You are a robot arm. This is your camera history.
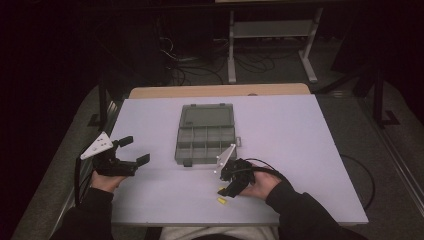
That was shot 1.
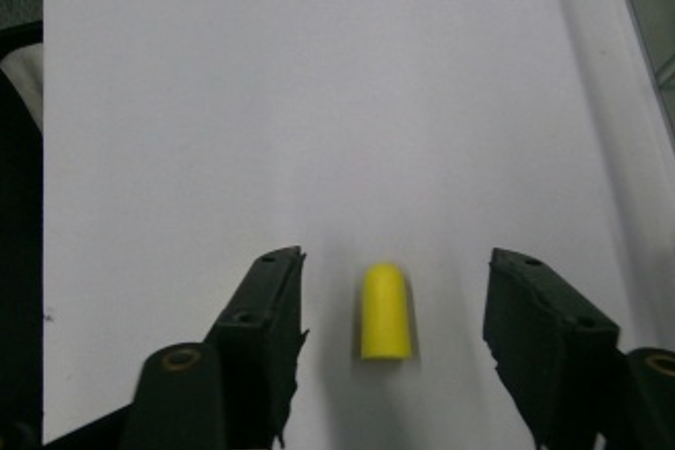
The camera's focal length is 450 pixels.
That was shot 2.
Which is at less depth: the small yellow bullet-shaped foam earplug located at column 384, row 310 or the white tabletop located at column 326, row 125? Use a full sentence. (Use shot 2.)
Between the white tabletop located at column 326, row 125 and the small yellow bullet-shaped foam earplug located at column 384, row 310, the nearer to the camera turns out to be the small yellow bullet-shaped foam earplug.
